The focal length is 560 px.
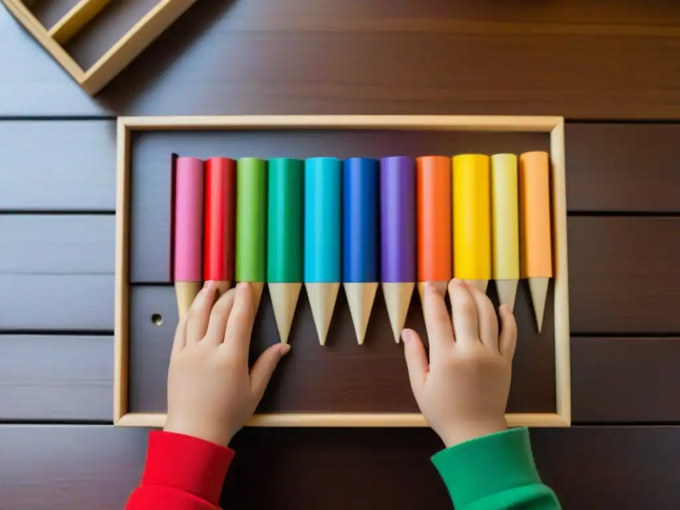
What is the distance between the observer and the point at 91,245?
1.66 ft

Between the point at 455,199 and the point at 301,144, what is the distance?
0.14 m

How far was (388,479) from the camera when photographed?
503 mm

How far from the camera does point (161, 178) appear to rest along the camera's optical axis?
497mm

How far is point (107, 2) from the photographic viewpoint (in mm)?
502

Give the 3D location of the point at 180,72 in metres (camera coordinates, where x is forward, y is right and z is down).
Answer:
(0.51, -0.15, -0.17)

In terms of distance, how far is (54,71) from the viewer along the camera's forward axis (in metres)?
0.52

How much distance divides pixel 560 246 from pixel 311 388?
25 cm

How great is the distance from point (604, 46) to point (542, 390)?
1.05 feet

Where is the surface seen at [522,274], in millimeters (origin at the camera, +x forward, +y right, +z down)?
(492, 160, 17)

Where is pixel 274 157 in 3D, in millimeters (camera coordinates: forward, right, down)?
(502, -59, -88)

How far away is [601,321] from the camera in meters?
0.50

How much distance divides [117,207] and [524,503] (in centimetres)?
40

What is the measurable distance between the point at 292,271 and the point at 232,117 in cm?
15

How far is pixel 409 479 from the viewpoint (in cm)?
50

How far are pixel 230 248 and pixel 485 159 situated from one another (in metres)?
0.23

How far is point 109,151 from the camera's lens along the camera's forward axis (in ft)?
1.68

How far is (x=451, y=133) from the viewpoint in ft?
1.65
